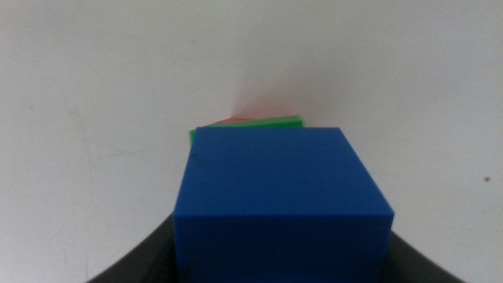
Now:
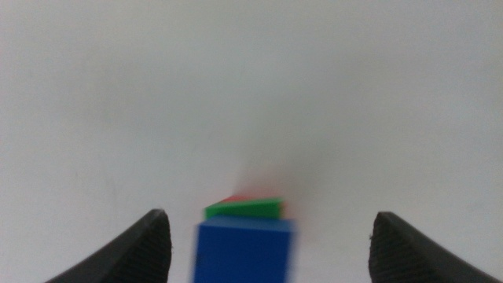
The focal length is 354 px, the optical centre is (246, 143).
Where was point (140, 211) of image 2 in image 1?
[117, 144]
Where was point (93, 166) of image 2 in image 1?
[50, 91]
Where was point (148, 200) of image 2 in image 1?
[126, 130]
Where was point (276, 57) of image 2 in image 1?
out of view
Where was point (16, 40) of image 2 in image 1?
out of view
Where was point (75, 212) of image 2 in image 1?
[36, 151]
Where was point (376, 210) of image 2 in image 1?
[417, 123]
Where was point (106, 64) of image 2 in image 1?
out of view
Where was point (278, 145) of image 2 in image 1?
[288, 47]
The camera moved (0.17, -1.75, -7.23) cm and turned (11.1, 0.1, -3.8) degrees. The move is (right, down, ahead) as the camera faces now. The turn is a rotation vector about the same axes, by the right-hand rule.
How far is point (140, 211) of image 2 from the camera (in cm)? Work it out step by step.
In image 1: (117, 144)
Lens distortion: small
With the camera's turn undone = (117, 144) rotated by (-11.1, -0.1, 3.8) degrees = (112, 205)
Parallax in x = 112 - 140 = -28 px
Pixels from centre = 112 - 246 = -134 px
Depth = (focal length · move right - pixels from centre · move ahead) / parallax = (354 · 0.17 - (-134) · (-7.23)) / (-28) = (60.18 - 968.82) / (-28) = -908.64 / (-28) = 32.5 cm
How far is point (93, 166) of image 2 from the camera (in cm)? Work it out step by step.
In image 1: (50, 91)
Lens distortion: small
With the camera's turn undone = (50, 91) rotated by (-11.1, -0.1, 3.8) degrees = (53, 147)
Parallax in x = 53 - 93 = -40 px
Pixels from centre = 53 - 246 = -193 px
Depth = (focal length · move right - pixels from centre · move ahead) / parallax = (354 · 0.17 - (-193) · (-7.23)) / (-40) = (60.18 - 1395.39) / (-40) = -1335.21 / (-40) = 33.4 cm
